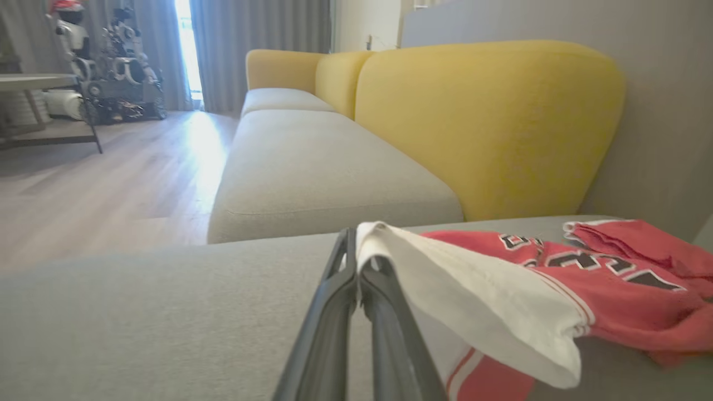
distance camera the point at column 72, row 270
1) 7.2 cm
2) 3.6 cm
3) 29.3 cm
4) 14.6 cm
3)
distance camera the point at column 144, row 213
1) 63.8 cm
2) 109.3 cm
2)
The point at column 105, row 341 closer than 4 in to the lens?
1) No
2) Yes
1)
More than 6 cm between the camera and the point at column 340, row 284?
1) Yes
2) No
1)
